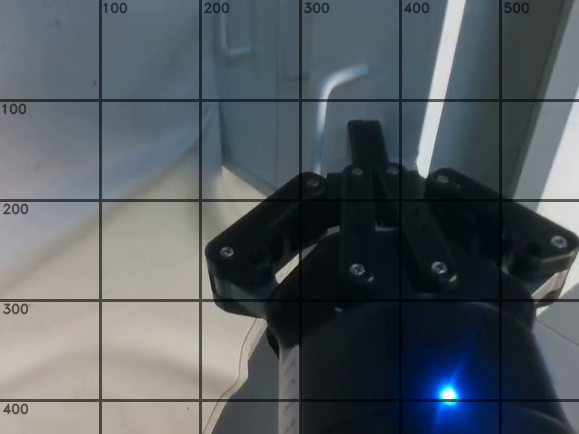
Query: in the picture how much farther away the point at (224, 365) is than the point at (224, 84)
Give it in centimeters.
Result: 22.4
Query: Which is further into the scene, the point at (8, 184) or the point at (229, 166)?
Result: point at (229, 166)
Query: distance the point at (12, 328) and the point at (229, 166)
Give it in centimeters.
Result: 26.3
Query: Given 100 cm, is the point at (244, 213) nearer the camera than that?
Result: Yep.
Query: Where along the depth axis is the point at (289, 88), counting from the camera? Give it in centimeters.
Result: 46.2
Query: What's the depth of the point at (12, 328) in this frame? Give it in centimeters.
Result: 52.4
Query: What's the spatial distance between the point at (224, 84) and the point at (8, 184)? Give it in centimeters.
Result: 21.4
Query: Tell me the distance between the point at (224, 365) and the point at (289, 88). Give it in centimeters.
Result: 44.2
